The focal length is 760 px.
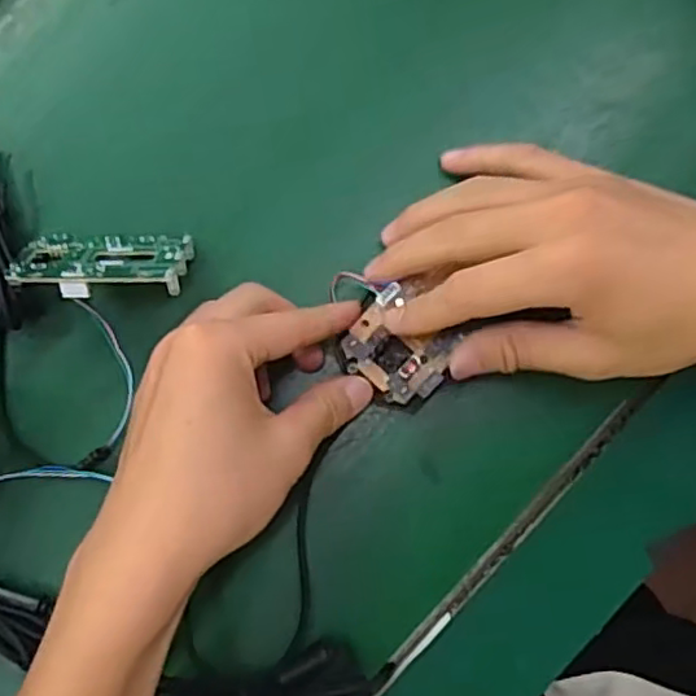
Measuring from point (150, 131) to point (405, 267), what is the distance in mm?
151

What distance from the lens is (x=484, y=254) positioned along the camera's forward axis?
1.047 ft

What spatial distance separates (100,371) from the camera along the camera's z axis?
363mm

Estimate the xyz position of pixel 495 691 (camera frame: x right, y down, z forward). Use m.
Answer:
(0.066, 0.155, 0.339)

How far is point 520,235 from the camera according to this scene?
307 millimetres

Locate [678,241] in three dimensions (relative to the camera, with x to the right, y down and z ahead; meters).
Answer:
(0.122, -0.039, 0.291)

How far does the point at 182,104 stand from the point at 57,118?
64mm

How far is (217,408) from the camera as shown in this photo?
28.4 cm

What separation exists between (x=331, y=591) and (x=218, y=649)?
2.30 inches

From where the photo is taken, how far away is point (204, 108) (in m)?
0.39

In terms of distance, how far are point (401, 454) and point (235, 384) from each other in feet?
0.34

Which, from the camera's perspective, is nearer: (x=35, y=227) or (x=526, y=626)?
(x=526, y=626)

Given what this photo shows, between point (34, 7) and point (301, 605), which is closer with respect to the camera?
point (301, 605)

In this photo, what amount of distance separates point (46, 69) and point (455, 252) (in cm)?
23.2

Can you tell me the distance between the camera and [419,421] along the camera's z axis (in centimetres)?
35.7

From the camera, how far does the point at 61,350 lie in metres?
0.37

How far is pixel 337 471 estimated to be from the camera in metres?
0.35

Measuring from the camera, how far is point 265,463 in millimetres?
291

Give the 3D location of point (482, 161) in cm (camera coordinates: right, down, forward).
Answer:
(6.0, -8.3, 35.0)

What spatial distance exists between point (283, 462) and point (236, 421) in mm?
26

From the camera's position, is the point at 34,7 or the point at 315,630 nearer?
the point at 315,630
